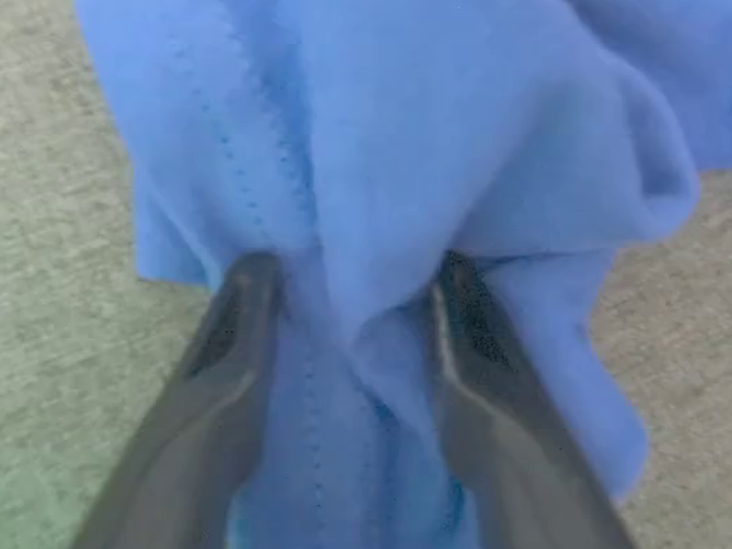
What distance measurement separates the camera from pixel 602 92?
2.93 inches

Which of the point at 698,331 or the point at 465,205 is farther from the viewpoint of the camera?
the point at 698,331

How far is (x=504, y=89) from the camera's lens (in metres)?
0.07

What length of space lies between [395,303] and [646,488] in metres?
0.05

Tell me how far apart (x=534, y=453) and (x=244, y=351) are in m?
0.03

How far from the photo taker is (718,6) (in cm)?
8.8

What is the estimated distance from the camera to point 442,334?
3.17 inches

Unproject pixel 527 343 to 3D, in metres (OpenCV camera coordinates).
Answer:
(0.020, 0.008, 0.088)

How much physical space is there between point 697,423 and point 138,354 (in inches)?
3.08

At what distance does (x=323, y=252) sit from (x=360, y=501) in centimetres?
3.0

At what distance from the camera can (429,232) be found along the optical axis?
3.18 inches

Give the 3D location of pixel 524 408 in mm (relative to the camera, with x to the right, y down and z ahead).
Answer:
(16, 13, 72)

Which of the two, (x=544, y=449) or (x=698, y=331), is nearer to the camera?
(x=544, y=449)

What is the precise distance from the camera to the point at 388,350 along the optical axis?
0.285ft

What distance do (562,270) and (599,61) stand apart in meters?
0.03

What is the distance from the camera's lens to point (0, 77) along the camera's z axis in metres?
0.09

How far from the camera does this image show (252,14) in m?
0.08

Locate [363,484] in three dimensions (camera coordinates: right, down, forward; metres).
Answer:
(0.000, 0.025, 0.090)

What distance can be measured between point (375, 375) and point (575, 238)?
2.9 centimetres

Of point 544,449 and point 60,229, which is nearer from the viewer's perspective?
point 544,449

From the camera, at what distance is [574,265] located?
3.62 inches
